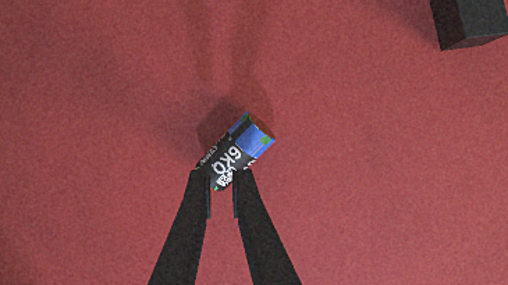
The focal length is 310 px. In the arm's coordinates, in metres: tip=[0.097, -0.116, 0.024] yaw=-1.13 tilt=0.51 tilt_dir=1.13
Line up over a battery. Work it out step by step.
Battery: pixel (235, 150)
Where the gripper would land: (238, 172)
Gap right in the picture: about 0.001 m
Gap up in the picture: about 0.015 m
Picture right, in the arm's axes = (cos(yaw), sin(yaw)) = (cos(-1.13), sin(-1.13)) = (0.427, -0.904)
Picture up, in the arm's axes = (-sin(yaw), cos(yaw)) = (0.904, 0.427)
Move = gap right * picture right + gap up * picture up = 0.001 * (0.427, -0.904) + 0.015 * (0.904, 0.427) = (0.014, 0.006) m
New position = tip + move = (0.097, -0.116) + (0.014, 0.006) = (0.111, -0.110) m
Length of the move = sqrt(0.014^2 + 0.006^2) = 0.015 m
Already lined up (within 0.02 m)? 0.015 < 0.02, so yes
